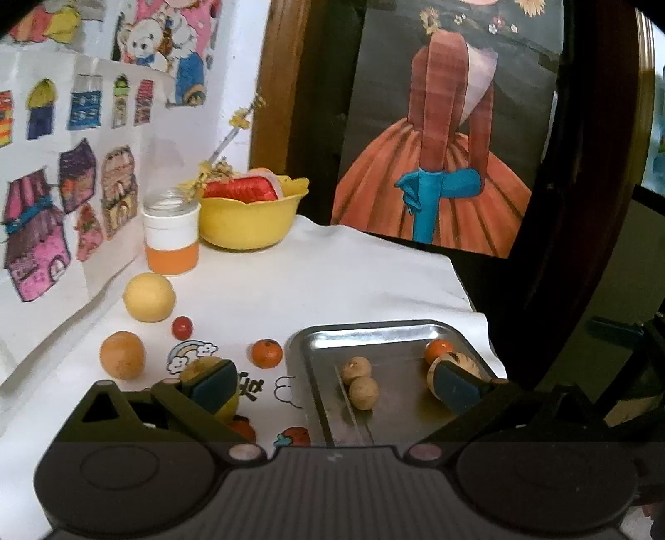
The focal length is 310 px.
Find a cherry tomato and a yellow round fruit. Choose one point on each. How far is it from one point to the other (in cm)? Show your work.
Cherry tomato: pixel (437, 347), depth ≈ 31.3 cm
Yellow round fruit: pixel (149, 295), depth ≈ 28.3 cm
Gap in the image plane ≈ 31.1 cm
Depth gap = 31.3 − 28.3 = 3.0 cm
Distance = √(gap in the image plane² + depth gap²) = √(31.1² + 3.0²) = 31.2 cm
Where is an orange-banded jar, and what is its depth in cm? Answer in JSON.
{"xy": [169, 216], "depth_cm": 34.2}
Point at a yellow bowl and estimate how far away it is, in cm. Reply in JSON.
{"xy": [229, 224], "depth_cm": 42.4}
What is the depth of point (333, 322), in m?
0.370
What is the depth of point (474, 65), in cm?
61.3
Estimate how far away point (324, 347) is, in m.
0.324
